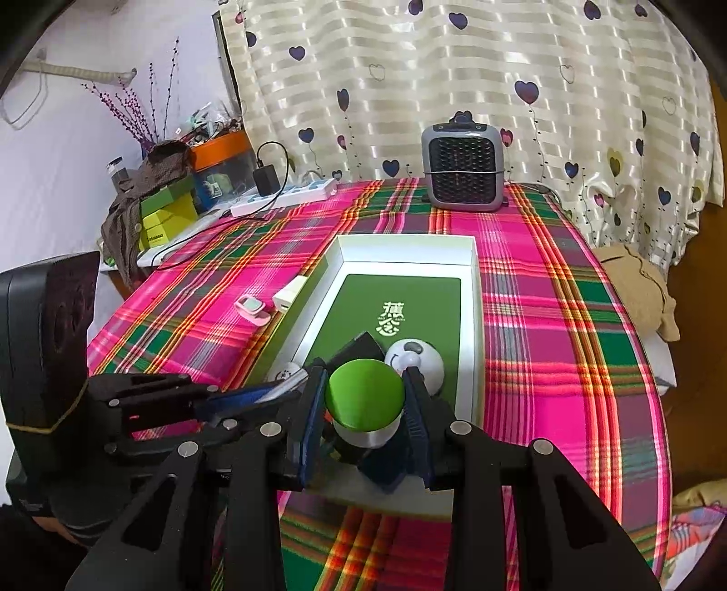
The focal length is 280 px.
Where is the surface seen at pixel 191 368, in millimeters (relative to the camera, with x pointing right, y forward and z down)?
(-172, 239, 63)

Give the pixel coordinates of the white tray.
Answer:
(475, 291)

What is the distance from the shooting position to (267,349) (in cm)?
19.1

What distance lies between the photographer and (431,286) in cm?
26.0

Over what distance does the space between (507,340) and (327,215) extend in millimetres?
361

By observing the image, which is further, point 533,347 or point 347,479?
point 533,347

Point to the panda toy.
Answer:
[416, 358]

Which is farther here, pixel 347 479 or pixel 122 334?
pixel 122 334

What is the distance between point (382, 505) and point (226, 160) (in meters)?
0.917

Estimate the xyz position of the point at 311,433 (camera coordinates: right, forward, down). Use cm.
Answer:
(-1.6, 8.0, 4.0)

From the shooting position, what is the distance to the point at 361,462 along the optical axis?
0.142 meters

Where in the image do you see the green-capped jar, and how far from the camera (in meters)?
[365,400], 0.107 meters

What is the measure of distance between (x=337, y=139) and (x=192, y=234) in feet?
1.577

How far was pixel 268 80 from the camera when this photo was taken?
57.2 cm

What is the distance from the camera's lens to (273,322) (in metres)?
0.269

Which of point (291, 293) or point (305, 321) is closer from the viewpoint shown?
point (305, 321)

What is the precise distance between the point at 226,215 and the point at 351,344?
61.6 centimetres

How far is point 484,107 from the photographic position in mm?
486

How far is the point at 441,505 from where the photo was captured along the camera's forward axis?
11.8 cm

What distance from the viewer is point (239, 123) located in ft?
2.264
